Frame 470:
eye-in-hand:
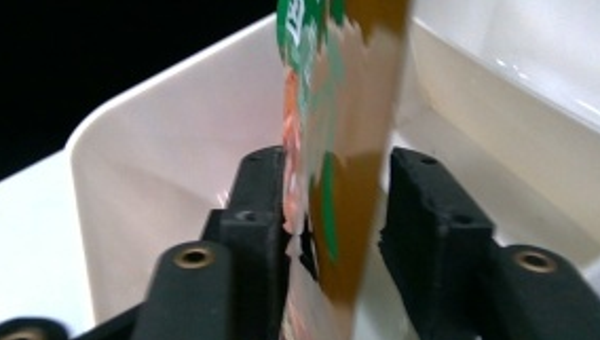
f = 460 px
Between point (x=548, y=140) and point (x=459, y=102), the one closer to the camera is point (x=548, y=140).
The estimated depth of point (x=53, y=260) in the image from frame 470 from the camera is 10.5 inches.
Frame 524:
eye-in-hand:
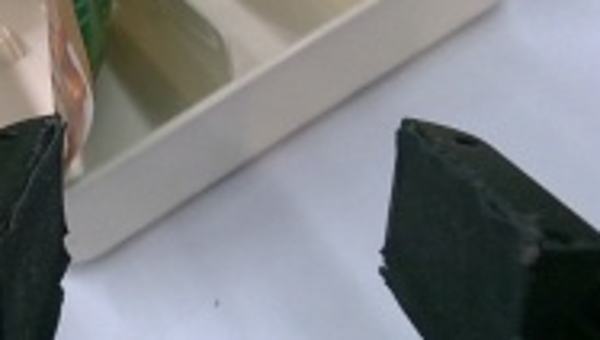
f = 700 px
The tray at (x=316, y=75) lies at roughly 9.4 inches from the camera.
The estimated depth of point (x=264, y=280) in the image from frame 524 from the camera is 9.1 inches.
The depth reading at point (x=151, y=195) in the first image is 8.2 inches.
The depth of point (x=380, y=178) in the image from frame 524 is 9.9 inches.
